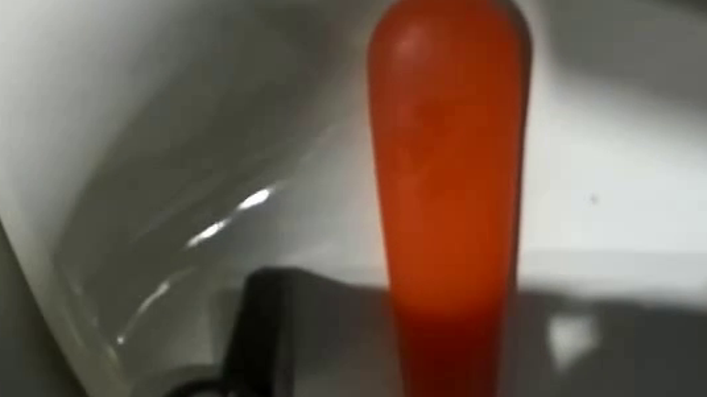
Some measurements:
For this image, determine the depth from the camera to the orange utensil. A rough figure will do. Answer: approx. 0.15 meters
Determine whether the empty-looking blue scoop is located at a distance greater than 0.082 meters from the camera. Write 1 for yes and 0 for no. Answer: empty-looking blue scoop not found
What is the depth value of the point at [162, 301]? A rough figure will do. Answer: approx. 0.17 meters
